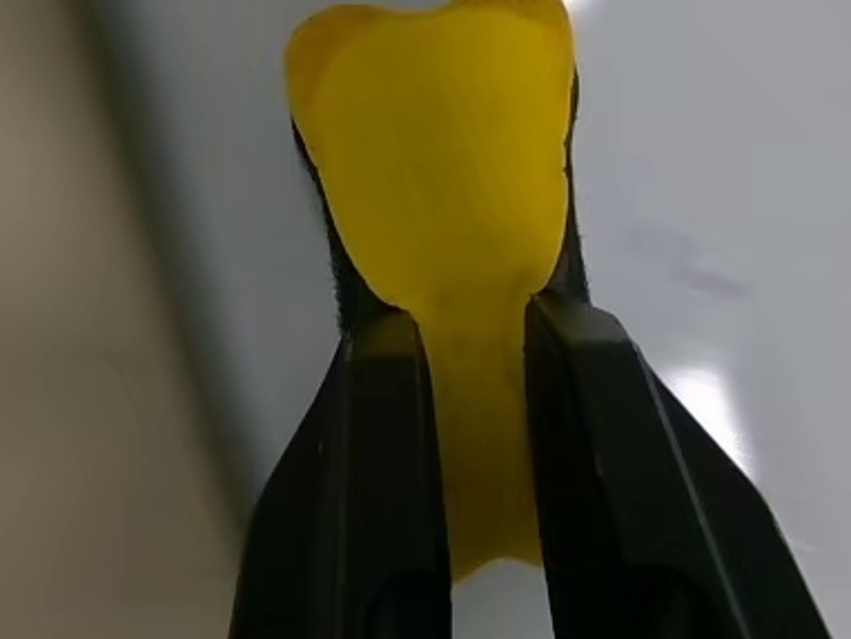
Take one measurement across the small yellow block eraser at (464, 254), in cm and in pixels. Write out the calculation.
Actual span ≈ 6.2 cm
Endpoints: (420, 12), (520, 559)
Span in the image = sqrt((520 - 420)^2 + (559 - 12)^2) = 556 px
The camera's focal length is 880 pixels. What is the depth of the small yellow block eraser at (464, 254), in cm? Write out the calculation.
Depth = focal length * actual span / span in the image = 880 * 6.2 / 556 = 9.8 cm
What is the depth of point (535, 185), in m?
0.099
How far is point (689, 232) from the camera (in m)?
0.143
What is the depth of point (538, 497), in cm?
9.0
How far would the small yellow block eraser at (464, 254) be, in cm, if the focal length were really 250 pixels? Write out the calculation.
Depth = focal length * actual span / span in the image = 250 * 6.2 / 556 = 2.8 cm
